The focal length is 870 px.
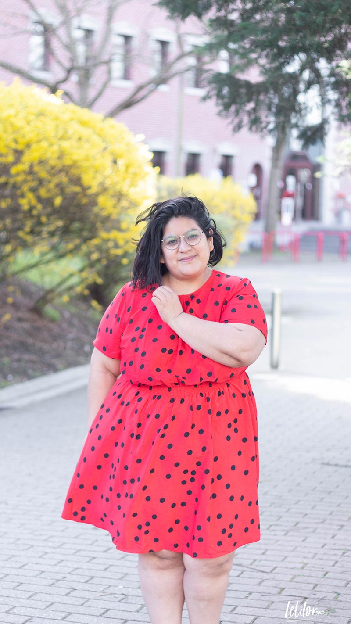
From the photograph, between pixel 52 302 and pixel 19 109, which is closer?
pixel 19 109

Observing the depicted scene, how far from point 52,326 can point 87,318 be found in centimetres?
119

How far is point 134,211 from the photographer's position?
10.9 meters

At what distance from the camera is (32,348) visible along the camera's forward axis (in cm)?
1077

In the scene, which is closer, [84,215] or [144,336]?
[144,336]

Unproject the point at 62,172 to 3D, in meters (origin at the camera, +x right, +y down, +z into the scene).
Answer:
(-1.26, -1.56, 9.76)

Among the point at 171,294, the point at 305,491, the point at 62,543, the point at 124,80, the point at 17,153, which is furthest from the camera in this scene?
the point at 124,80

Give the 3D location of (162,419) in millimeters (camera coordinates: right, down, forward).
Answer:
(-43, 360, 2924)

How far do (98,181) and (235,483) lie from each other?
7662 mm

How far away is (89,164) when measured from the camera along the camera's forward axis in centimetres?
968

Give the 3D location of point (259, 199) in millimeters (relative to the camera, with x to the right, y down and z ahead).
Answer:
(3672, -4945, 38406)

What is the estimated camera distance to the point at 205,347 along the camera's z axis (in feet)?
9.47

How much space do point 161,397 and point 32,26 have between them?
21.3 meters

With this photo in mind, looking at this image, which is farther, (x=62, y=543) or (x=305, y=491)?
(x=305, y=491)

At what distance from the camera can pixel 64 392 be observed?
30.7 ft

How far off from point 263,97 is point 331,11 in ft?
5.08

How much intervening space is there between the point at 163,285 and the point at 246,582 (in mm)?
1818

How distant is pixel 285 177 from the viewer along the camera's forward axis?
44.4 m

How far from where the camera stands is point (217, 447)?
115 inches

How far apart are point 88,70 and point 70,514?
16329mm

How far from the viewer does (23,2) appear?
79.8 feet

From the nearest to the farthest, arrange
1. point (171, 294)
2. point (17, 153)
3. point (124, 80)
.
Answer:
1. point (171, 294)
2. point (17, 153)
3. point (124, 80)

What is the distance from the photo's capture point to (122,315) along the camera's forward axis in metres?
3.09
